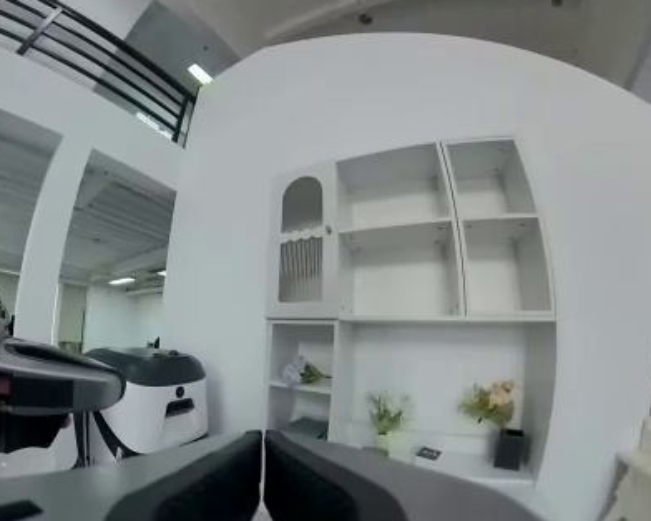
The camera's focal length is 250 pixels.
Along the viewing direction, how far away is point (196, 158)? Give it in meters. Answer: 1.913
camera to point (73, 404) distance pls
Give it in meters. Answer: 0.087
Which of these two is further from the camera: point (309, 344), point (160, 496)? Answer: point (309, 344)
